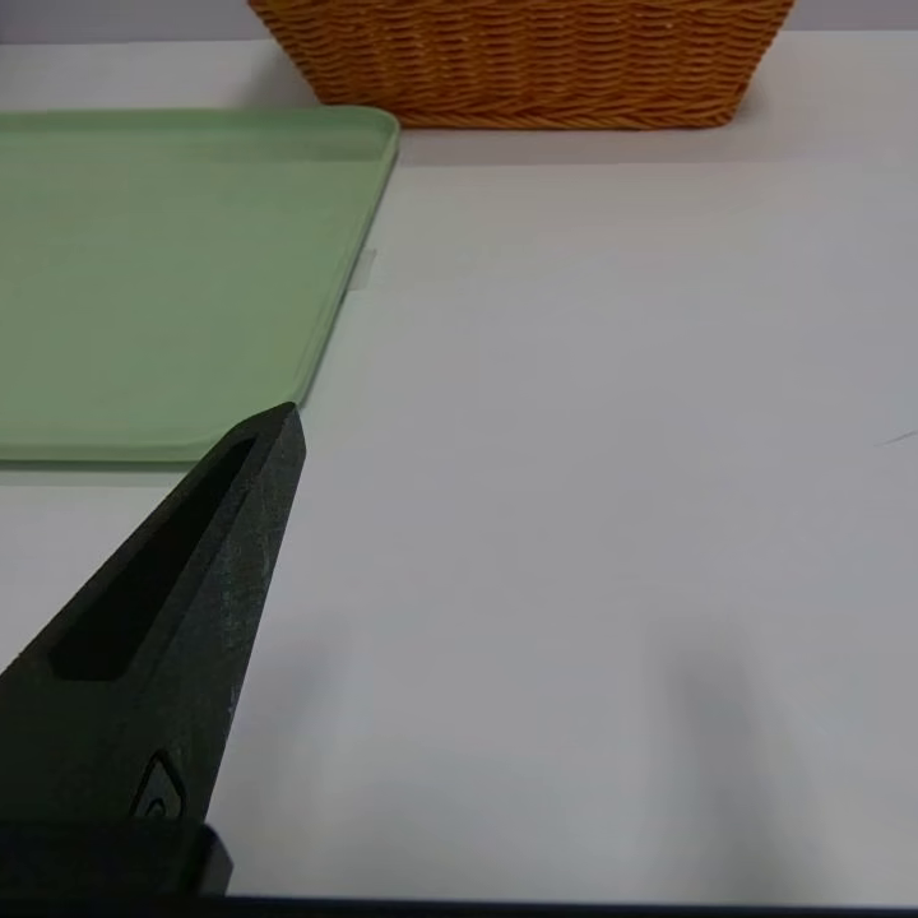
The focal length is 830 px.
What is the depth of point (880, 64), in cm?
50.7
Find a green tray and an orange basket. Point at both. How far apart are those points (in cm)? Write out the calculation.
Green tray: pixel (35, 288), depth ≈ 34.0 cm
Orange basket: pixel (449, 61), depth ≈ 41.3 cm
Offset across the image ≈ 20.8 cm
Depth offset = 41.3 − 34.0 = 7.3 cm
Straight-line distance = √(offset across the image² + depth offset²) = √(20.8² + 7.3²) = 22.0 cm
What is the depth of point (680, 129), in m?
0.44
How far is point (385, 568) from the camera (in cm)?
23.4
